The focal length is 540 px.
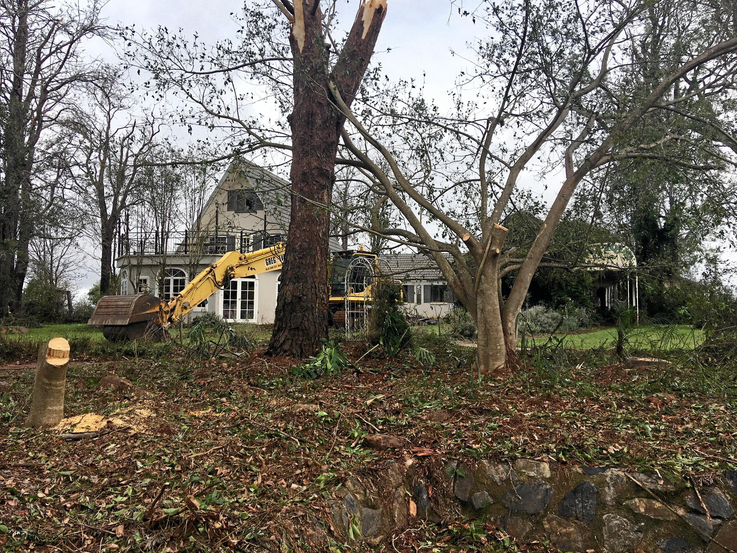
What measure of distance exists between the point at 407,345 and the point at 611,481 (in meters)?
4.21

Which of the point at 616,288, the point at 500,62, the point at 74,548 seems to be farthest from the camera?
the point at 616,288

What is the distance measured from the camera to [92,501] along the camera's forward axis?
3.03m

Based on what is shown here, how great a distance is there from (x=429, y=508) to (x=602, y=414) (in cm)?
188

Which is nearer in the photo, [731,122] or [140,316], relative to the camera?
[731,122]

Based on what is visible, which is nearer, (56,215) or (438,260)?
(438,260)

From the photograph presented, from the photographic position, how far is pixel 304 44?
25.5ft

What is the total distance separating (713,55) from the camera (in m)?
5.96

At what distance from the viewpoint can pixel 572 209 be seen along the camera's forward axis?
25.5 feet

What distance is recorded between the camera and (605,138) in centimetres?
685

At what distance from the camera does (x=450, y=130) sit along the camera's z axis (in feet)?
24.1

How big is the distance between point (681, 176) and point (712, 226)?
2.56 ft

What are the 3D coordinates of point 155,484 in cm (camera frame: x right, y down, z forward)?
(-129, 126, 324)

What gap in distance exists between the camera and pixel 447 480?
3.94 meters

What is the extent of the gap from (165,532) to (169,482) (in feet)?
1.84

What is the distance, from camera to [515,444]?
4121mm

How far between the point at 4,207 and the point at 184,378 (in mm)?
11315

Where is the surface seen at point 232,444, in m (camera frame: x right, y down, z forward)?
(-0.99, 1.22, 3.90)

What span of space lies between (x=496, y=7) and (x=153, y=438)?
563 cm

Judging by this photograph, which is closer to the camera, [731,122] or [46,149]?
[731,122]

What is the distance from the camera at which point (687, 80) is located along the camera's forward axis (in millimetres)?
7363

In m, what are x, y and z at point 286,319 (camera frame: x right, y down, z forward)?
(-1.13, 0.60, 7.42)

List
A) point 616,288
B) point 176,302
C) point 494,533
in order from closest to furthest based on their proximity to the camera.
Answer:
point 494,533 < point 176,302 < point 616,288
